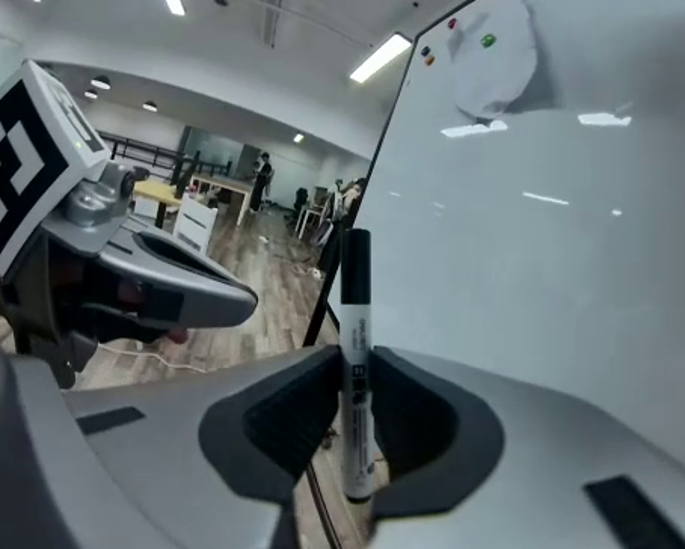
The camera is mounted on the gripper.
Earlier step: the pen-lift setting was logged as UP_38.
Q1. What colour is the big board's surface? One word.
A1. White

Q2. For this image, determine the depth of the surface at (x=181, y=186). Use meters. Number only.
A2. 1.61

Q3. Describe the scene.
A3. A gripper holds a marker upright in front of a large whiteboard with a few small coloured magnets near its top. Another gripper with a black and white pattern on it is at the left. Behind them is a room with a wood-look floor, tables, chairs and a person standing in the distance.

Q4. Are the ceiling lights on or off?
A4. They are on.

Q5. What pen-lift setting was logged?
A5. The pen-lift setting was logged as UP_38.

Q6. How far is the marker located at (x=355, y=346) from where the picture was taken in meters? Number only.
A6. 0.12

